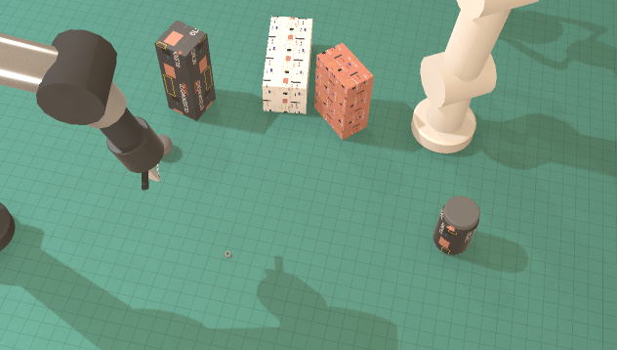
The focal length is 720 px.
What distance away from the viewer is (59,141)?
1.419 m

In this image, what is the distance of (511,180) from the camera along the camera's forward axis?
1.391 meters

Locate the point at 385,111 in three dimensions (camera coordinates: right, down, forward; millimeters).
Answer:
(159, -130, 1478)

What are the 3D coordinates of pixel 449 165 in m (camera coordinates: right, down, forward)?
(0.279, -0.018, 1.407)

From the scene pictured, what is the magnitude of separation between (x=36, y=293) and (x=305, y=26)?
2.404 feet

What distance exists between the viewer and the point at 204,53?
1355 mm

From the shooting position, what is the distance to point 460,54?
3.993 ft

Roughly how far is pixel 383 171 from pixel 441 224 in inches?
7.79

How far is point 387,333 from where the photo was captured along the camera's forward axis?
1213 mm

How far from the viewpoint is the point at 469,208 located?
4.031 ft

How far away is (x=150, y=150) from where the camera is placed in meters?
1.034

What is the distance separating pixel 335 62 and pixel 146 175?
457 mm

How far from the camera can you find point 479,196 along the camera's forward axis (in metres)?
1.369

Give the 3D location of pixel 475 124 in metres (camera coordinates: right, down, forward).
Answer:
(0.335, -0.101, 1.425)

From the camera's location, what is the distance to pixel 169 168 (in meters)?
1.389
